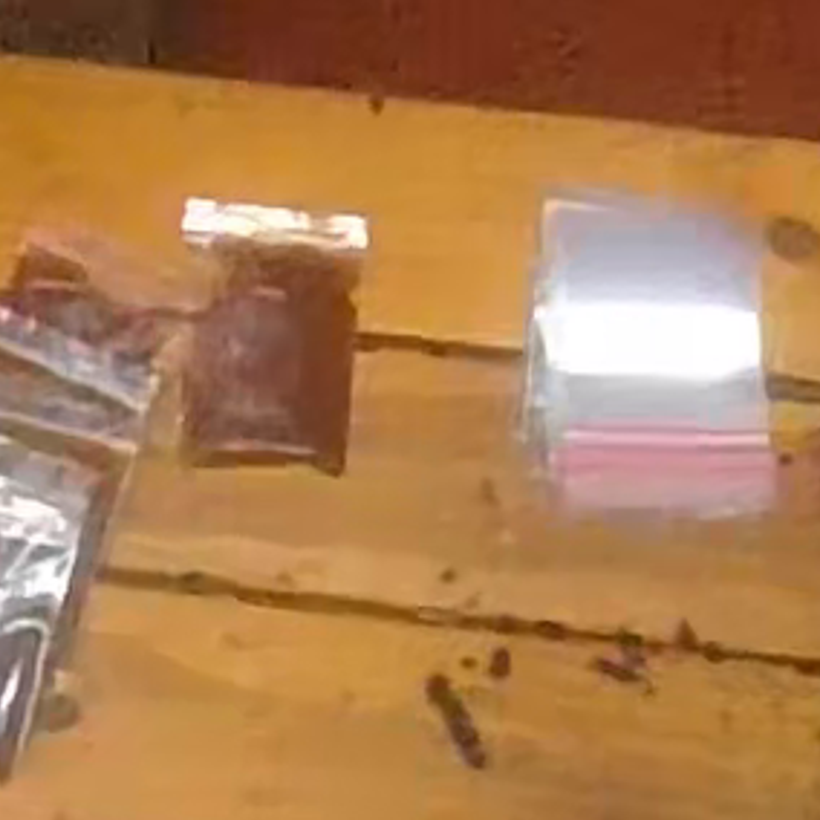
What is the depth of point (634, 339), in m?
0.613
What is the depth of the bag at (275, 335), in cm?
62.1
